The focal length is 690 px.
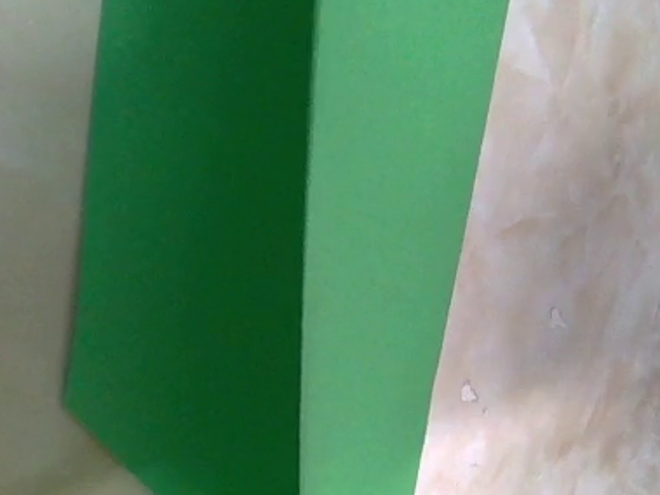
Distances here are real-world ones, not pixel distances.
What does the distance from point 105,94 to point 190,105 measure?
0.011m

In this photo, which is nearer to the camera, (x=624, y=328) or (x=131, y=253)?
(x=131, y=253)

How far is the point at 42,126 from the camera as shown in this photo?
8.4 centimetres

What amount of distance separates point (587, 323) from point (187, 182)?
0.637 feet

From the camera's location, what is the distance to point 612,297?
10.24 inches

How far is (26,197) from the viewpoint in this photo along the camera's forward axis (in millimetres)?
84

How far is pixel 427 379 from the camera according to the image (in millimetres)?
168

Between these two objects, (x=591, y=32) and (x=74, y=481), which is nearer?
(x=74, y=481)

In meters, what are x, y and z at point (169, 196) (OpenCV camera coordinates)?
(-0.021, -0.007, 0.090)

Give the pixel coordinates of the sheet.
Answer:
[272,187]

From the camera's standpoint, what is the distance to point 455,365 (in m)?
0.179

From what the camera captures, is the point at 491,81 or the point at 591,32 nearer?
the point at 491,81

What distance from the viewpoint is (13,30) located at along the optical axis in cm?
8.0

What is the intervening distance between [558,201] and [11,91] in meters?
0.162

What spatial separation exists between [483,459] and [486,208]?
80 mm

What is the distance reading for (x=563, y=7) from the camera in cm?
18.1

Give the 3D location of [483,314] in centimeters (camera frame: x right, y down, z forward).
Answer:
(4.1, 1.8, 18.4)

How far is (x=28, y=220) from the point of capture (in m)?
0.085
